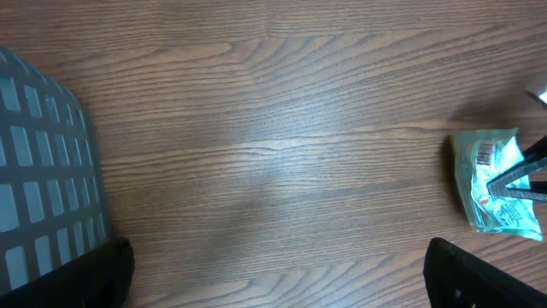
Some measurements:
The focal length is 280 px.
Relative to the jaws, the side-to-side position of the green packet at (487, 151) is 24.0 centimetres right.
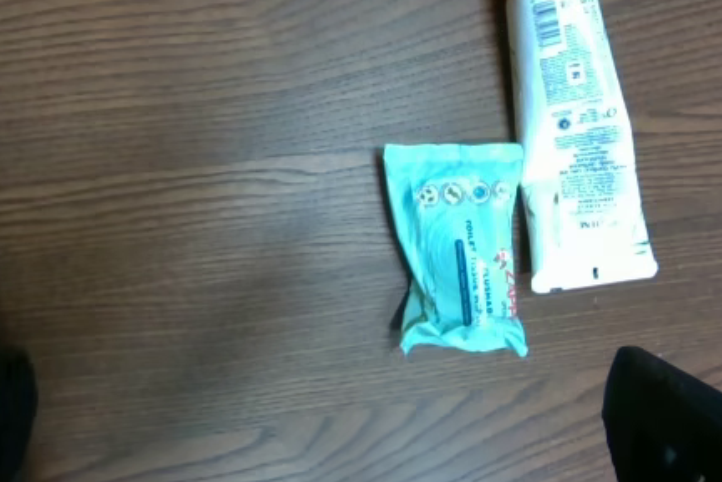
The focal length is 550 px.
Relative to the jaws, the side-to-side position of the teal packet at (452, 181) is 8.3 centimetres right.
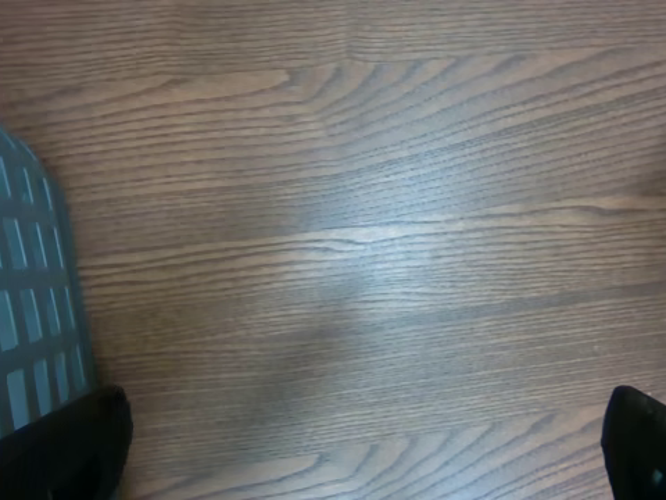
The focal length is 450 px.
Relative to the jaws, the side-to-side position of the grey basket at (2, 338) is 16.2 centimetres left.
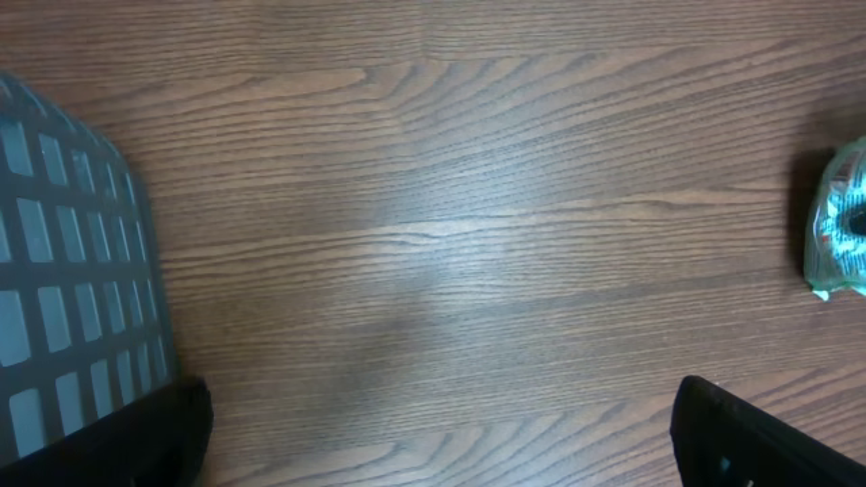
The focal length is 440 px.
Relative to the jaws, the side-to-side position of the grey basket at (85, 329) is 16.2 centimetres left.
